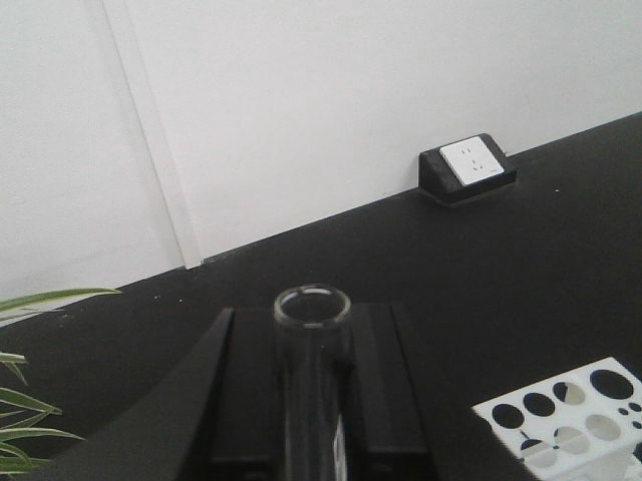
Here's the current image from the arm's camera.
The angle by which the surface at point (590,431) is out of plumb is 88 deg.
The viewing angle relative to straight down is 57 deg.
